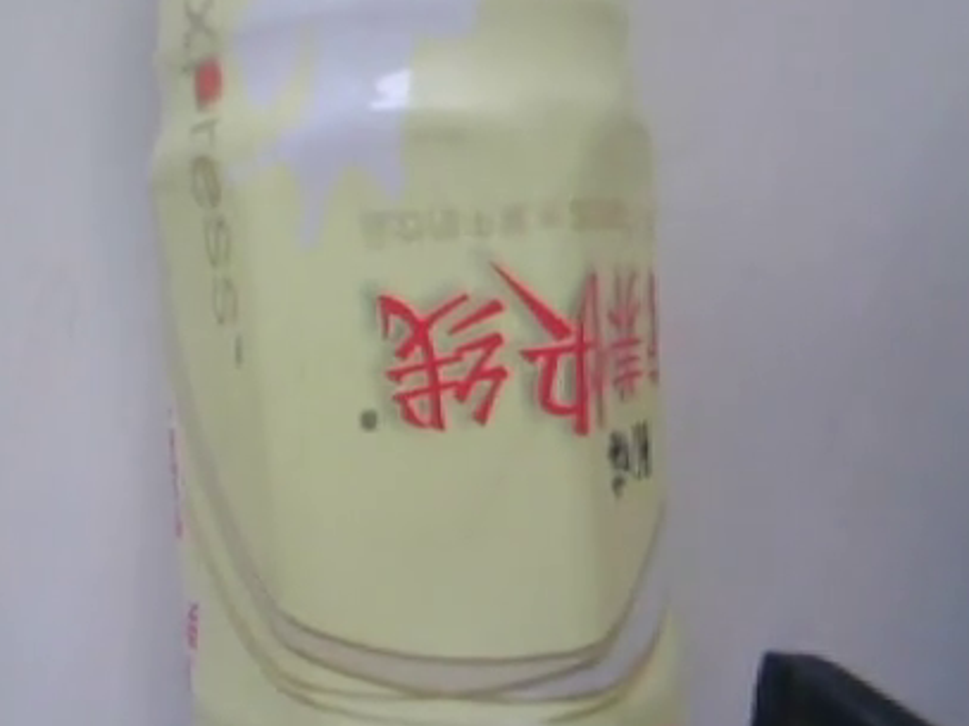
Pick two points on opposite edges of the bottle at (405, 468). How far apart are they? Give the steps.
True span: about 5.8 cm
Edges: (176, 481), (663, 455)
Span in the image = sqrt((663 - 176)^2 + (481 - 455)^2) = 488 px
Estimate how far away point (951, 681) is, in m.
0.156
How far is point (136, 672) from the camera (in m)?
0.209
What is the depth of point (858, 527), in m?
0.158
